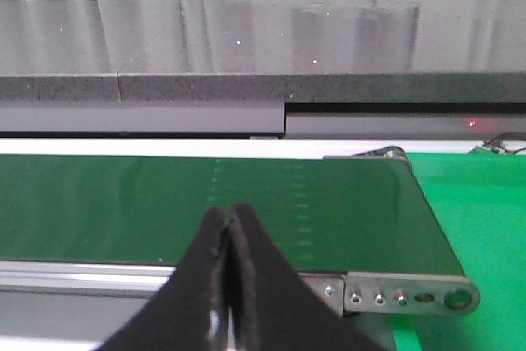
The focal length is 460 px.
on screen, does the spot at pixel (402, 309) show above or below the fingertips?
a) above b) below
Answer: b
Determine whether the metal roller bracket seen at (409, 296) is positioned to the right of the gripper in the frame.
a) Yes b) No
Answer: a
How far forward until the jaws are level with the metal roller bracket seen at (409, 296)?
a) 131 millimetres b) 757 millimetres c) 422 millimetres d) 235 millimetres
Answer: a
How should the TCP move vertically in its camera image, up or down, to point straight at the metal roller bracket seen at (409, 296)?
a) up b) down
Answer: b
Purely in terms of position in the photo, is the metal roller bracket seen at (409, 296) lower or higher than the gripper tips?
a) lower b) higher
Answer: a
